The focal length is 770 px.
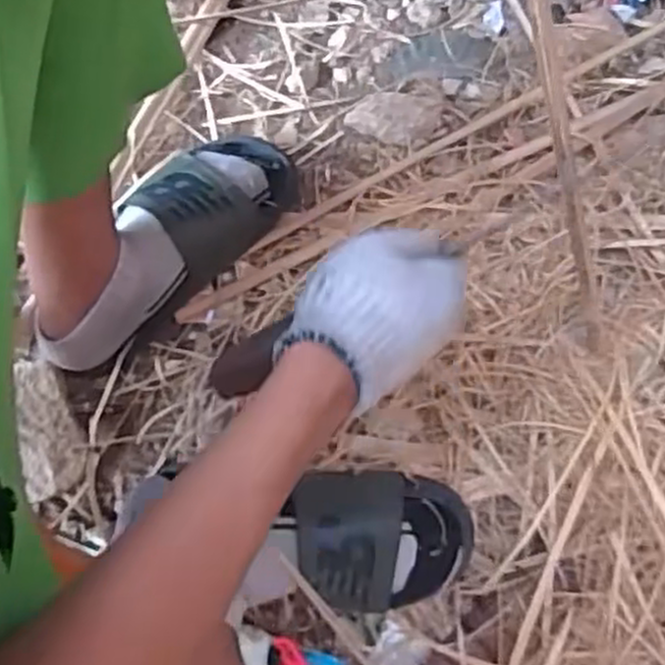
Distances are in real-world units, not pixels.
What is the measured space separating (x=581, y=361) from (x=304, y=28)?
1.440 ft

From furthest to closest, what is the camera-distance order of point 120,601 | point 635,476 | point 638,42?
1. point 638,42
2. point 635,476
3. point 120,601

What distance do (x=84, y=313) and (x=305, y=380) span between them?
1.060ft

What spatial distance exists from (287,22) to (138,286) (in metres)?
0.331

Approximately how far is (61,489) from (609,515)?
18.51 inches

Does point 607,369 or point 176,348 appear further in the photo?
point 176,348

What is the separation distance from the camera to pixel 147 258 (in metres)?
0.667

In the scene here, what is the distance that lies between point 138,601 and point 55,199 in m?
0.343

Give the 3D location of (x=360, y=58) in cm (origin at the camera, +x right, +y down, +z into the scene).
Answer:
(2.9, -28.8, 77.3)

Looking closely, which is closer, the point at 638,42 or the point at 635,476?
the point at 635,476

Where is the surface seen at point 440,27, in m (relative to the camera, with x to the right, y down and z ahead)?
(0.112, -0.316, 0.757)

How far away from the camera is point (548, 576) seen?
61.7 cm

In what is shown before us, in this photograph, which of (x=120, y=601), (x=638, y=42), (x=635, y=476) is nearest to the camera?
(x=120, y=601)

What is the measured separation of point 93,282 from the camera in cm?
64.9

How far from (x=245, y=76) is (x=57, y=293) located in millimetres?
301

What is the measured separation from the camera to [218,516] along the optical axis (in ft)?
1.259

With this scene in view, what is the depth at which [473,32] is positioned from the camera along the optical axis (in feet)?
2.486

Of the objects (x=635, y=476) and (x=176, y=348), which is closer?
(x=635, y=476)

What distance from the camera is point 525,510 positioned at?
25.22 inches

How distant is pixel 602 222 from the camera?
2.259ft

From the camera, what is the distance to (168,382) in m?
0.734

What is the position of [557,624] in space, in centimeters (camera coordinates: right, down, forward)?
(17.9, 22.5, 63.7)

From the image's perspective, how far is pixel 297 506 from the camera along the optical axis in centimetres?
62.6
